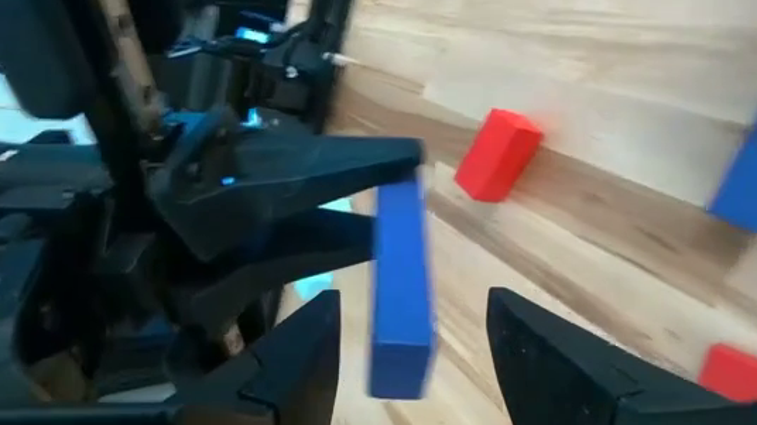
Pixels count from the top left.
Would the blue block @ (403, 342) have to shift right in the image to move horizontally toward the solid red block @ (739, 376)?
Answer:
yes
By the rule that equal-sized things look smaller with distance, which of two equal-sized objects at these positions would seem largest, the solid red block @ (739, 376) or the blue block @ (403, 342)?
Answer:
the blue block
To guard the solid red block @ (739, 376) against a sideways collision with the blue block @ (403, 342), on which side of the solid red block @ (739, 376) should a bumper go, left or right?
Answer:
left
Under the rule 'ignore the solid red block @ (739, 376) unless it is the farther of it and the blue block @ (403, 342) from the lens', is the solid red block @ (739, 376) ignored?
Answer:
no
